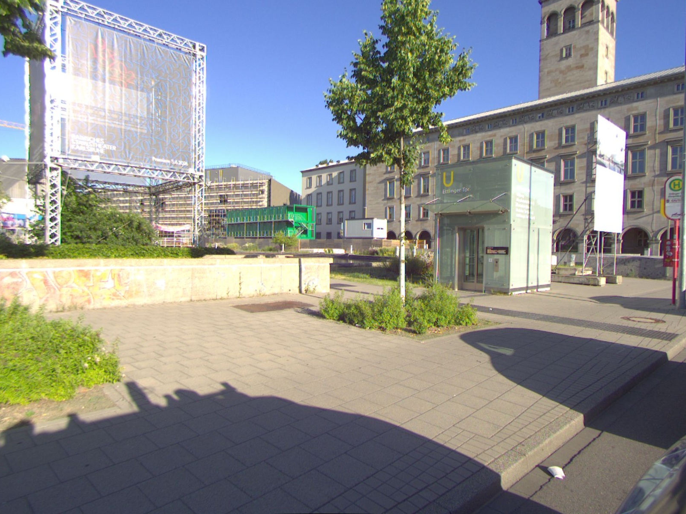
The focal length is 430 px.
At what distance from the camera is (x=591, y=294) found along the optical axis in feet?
46.3

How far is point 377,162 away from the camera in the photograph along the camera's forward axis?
8609mm

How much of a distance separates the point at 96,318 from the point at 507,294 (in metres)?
11.2

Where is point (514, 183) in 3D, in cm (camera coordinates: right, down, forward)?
(531, -220, 1344)

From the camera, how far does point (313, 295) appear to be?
1080 centimetres

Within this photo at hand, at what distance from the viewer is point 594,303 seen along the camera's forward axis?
11.5 metres

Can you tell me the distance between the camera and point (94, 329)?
612cm

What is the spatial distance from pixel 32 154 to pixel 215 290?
11.6 m

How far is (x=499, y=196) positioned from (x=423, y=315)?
25.2 ft

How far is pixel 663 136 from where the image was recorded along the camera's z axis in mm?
47297

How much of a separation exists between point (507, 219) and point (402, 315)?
305 inches

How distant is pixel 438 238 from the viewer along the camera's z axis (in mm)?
15256

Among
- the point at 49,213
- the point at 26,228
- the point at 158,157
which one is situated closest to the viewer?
the point at 49,213

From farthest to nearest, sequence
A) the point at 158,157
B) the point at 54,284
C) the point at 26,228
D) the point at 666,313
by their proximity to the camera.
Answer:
the point at 26,228
the point at 158,157
the point at 666,313
the point at 54,284

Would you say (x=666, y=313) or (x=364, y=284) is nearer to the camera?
(x=666, y=313)

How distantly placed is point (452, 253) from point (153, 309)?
10264mm

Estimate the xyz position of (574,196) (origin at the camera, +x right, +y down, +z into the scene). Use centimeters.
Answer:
(3133, -789, 5893)

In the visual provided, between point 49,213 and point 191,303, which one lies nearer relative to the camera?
point 191,303

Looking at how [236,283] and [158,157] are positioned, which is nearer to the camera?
[236,283]

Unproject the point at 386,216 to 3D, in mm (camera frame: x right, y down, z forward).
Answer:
(6605, -5831, 64587)

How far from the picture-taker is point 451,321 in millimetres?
7773

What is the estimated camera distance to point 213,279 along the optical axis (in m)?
9.68

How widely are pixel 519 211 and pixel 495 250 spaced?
1.39 meters
